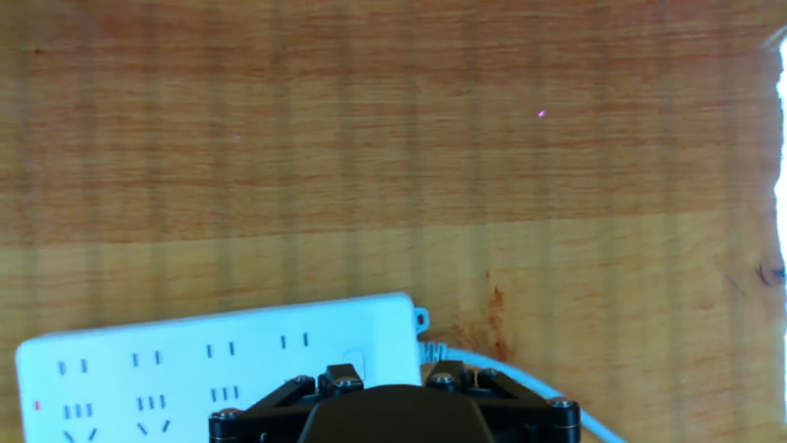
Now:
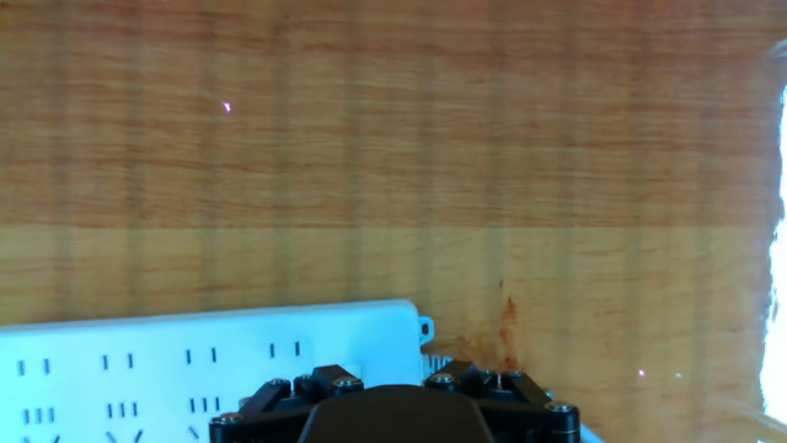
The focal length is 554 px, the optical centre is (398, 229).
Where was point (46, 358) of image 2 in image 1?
[83, 359]
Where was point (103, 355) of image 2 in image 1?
[133, 353]
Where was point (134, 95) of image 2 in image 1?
[153, 124]
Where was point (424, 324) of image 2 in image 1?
[420, 314]
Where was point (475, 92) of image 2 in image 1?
[454, 104]
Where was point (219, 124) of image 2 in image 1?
[230, 145]
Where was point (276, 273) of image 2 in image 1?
[284, 275]
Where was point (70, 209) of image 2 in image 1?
[101, 227]
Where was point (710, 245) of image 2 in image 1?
[677, 229]
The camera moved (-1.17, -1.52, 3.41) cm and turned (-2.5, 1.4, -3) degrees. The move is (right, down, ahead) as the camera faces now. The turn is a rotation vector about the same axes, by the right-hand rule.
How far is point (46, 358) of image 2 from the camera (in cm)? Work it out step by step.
Match in image 1: (83, 359)
Lens distortion: small
Without the rotation = (83, 359) rotated by (2.5, -1.4, 3) degrees = (62, 318)
Shift in y = 318 − 358 = -40 px
Pixels from centre = 318 − 229 = 89 px
Depth = (focal length × move down − pixels from centre × move ahead) / shift = (554 × (-1.52) − 89 × 3.41) / (-40) = (-842.08 − 303.49) / (-40) = -1145.57 / (-40) = 28.6 cm
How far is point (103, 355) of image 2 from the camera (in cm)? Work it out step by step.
Match in image 1: (133, 353)
Lens distortion: small
Without the rotation = (133, 353) rotated by (2.5, -1.4, 3) degrees = (113, 315)
Shift in y = 315 − 355 = -40 px
Pixels from centre = 315 − 229 = 86 px
Depth = (focal length × move down − pixels from centre × move ahead) / shift = (554 × (-1.52) − 86 × 3.41) / (-40) = (-842.08 − 293.26) / (-40) = -1135.34 / (-40) = 28.4 cm
